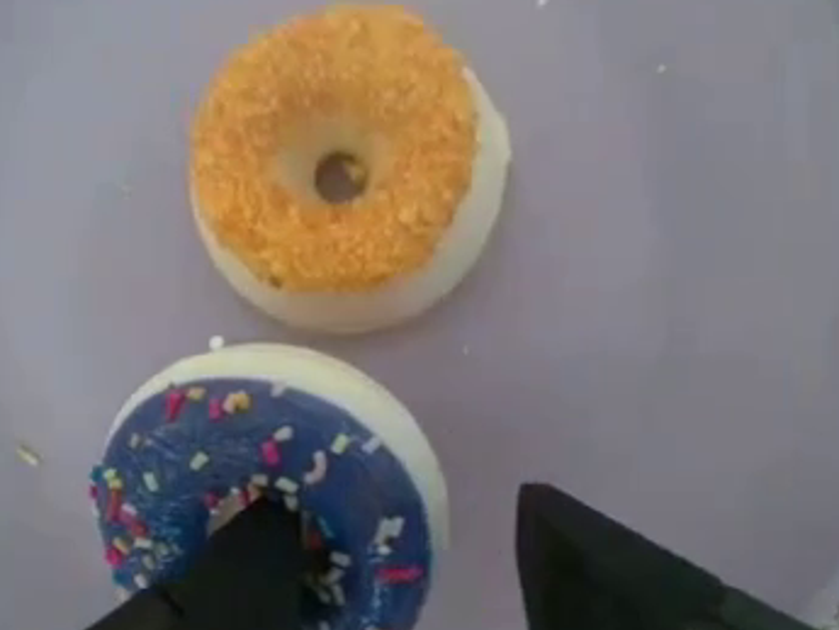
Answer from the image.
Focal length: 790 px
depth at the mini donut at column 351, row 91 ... 4.6 in
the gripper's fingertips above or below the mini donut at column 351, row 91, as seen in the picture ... Below
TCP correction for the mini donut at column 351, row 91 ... Left by 0.3 in, then up by 2.3 in
